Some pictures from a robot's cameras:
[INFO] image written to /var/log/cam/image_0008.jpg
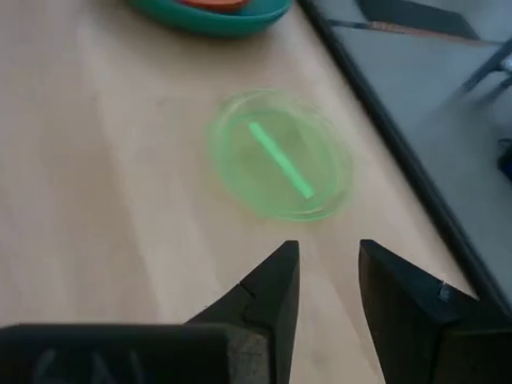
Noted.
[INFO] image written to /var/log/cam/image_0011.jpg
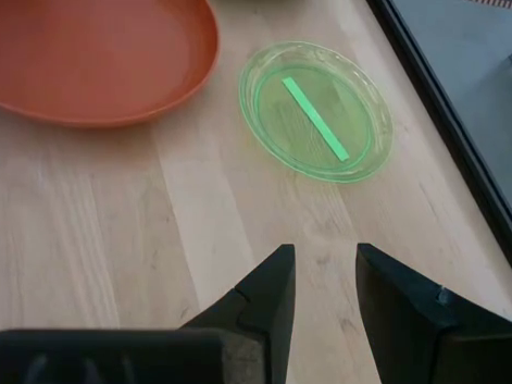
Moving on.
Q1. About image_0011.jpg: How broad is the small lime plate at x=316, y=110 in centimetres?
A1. My estimate is 16.2 centimeters.

